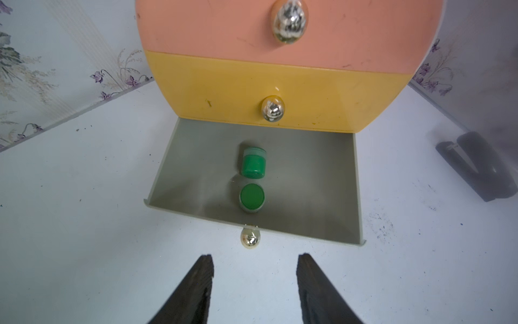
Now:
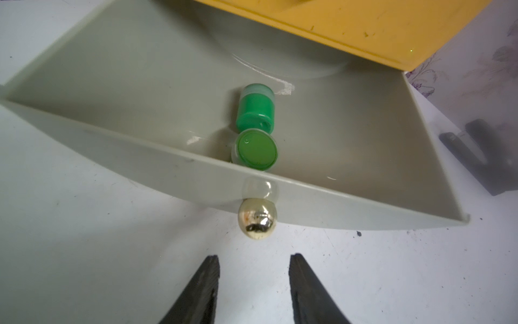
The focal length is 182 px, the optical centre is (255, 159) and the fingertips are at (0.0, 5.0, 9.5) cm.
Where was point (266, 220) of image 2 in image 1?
[254, 239]
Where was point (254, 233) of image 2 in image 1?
[248, 245]
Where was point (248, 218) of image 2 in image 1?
[244, 238]
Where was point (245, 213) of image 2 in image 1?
[243, 235]
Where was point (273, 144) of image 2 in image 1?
[262, 191]
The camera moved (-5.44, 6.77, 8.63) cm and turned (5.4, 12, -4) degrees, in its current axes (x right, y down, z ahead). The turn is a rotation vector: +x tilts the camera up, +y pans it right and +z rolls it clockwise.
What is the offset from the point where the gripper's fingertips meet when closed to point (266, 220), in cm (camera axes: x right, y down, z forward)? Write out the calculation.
Same point in image 1: (254, 239)
Lens distortion: small
Corrected for the turn = (254, 239) rotated by (-5.4, -12, 4) degrees = (208, 261)
Shift in x = 208 - 266 = -58 px
Pixels from centre = 208 - 255 = -47 px
Depth = (focal length · move right - pixels from centre · move ahead) / shift = (182 · (-5.44) - (-47) · 8.63) / (-58) = (-990.08 - (-405.61)) / (-58) = -584.47 / (-58) = 10.1 cm
Right of the camera ≈ 0.6 cm
Down from the camera ≈ 3.2 cm
From the fingertips = (right, down, depth) - fingertips = (0.6, 3.2, 10.1) - (0.0, 5.0, 9.5) = (0.6, -1.8, 0.6) cm
If I closed now, would that point be between the fingertips? maybe
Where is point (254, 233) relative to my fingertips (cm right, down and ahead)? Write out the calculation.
Same point in image 1: (248, 245)
Lens distortion: small
Corrected for the turn = (248, 245) rotated by (-5.4, -12, 4) degrees = (200, 268)
Shift in x = 200 - 254 = -54 px
Pixels from centre = 200 - 255 = -55 px
Depth = (focal length · move right - pixels from centre · move ahead) / shift = (182 · (-5.44) - (-55) · 8.63) / (-54) = (-990.08 - (-474.65)) / (-54) = -515.43 / (-54) = 9.5 cm
Right of the camera ≈ 0.0 cm
Down from the camera ≈ 3.6 cm
From the fingertips = (right, down, depth) - fingertips = (0.0, 3.6, 9.5) - (0.0, 5.0, 9.5) = (0.0, -1.4, 0.0) cm
If I closed now, would that point be between the fingertips? maybe
